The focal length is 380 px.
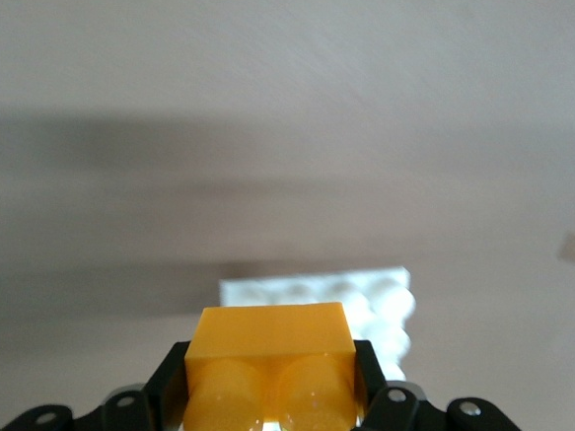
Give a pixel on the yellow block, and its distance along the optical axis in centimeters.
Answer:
(272,361), 13.9 centimeters

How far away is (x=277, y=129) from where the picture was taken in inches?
8.93

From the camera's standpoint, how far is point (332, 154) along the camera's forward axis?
0.237 m

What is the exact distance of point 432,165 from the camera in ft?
0.819

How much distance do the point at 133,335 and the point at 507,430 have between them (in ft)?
0.745

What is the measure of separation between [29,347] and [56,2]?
20.5 centimetres

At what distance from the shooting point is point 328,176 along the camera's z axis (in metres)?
0.241

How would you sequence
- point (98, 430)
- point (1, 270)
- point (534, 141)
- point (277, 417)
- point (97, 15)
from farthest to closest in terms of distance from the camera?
point (534, 141) → point (1, 270) → point (97, 15) → point (277, 417) → point (98, 430)

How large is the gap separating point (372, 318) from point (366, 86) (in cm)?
15.2

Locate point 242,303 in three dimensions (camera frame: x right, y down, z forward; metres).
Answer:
(-0.028, 0.055, 0.239)

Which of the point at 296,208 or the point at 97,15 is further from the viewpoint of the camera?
the point at 296,208

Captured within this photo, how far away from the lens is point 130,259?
0.783 ft

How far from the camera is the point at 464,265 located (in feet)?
0.915

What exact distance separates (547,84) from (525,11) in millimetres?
50

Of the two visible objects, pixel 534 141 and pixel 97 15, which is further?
pixel 534 141

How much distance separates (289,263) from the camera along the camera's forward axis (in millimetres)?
256

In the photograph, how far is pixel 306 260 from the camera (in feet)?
0.845

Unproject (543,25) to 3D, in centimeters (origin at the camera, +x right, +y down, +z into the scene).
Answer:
(16.0, -11.9, 23.1)
